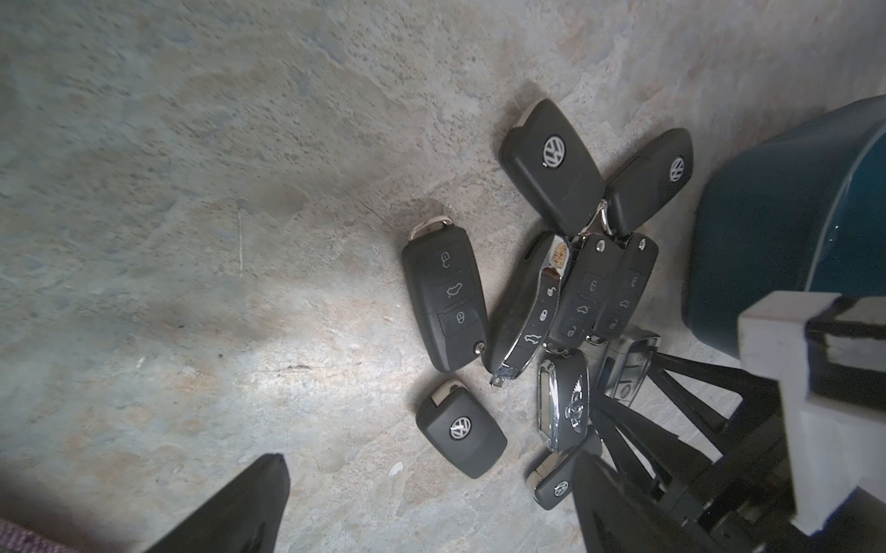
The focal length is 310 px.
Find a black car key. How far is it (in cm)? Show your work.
Pixel: (444, 286)
Opposite edges: (427, 221), (465, 364)
Span in the image = √((465 - 427)² + (364 - 221)²) = 148 px
Actual span ≈ 6.7 cm
Distance from the camera = focal length · actual span / span in the image = 310 · 6.7 / 148 = 14.0 cm
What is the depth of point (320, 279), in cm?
12.9
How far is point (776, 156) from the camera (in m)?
0.187
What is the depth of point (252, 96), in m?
0.104
